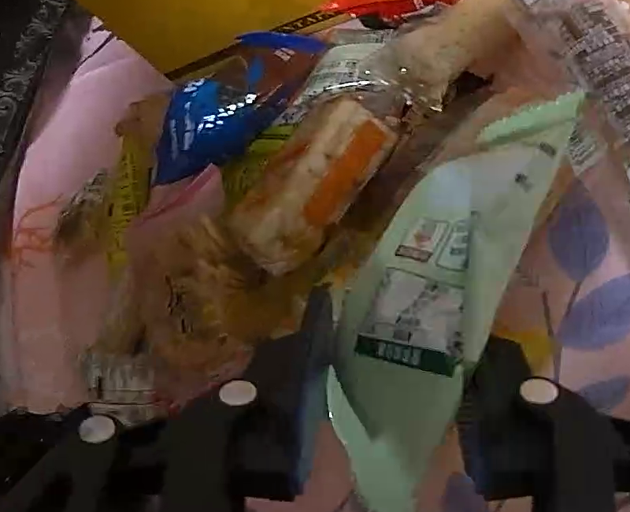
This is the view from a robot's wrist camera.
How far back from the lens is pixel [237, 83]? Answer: about 24 centimeters
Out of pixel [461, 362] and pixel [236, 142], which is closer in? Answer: pixel [461, 362]
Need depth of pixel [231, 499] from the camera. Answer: about 6 centimeters
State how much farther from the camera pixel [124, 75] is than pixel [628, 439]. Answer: about 37 centimeters
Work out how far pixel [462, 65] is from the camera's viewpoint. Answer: about 19 centimeters
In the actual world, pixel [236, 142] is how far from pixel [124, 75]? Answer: about 27 centimeters
